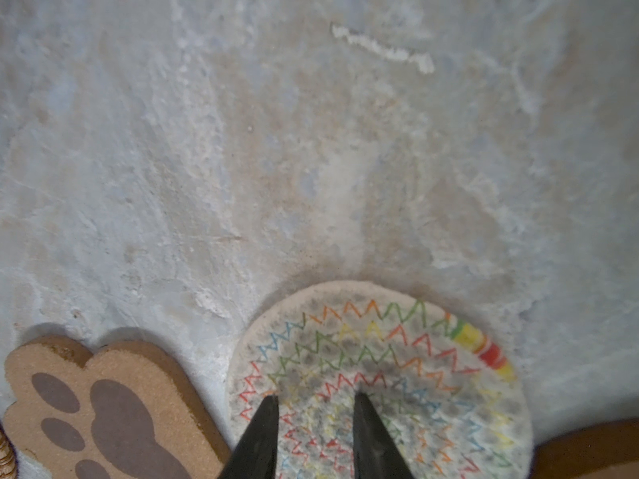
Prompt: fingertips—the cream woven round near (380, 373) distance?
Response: 26 millimetres, roughly.

